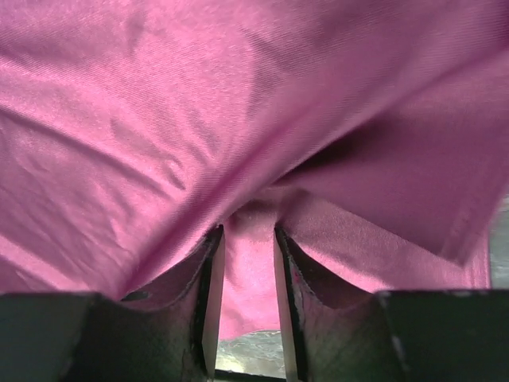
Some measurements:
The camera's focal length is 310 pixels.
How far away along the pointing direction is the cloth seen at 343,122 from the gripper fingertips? Only counting the approach direction, the cloth seen at 343,122 is forward of the fingertip plane by 9 millimetres.
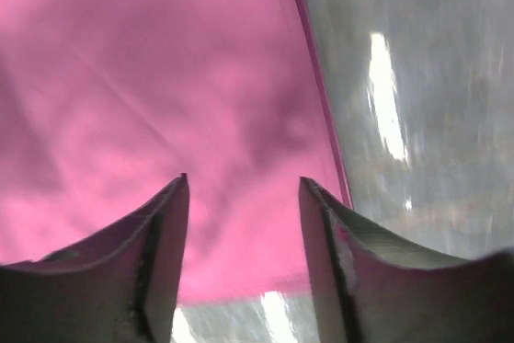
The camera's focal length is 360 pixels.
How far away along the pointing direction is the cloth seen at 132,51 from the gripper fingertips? Only counting the approach direction, the cloth seen at 132,51 is forward of the fingertip plane by 71 millimetres.
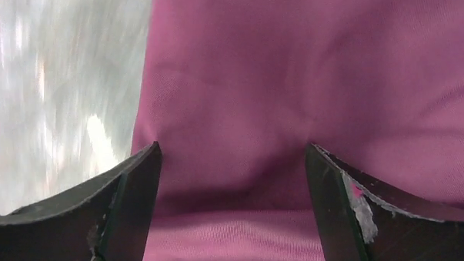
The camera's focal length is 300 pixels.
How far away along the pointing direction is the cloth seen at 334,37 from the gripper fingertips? Only counting the approach direction, the cloth seen at 334,37 is forward of the fingertip plane by 34 millimetres.
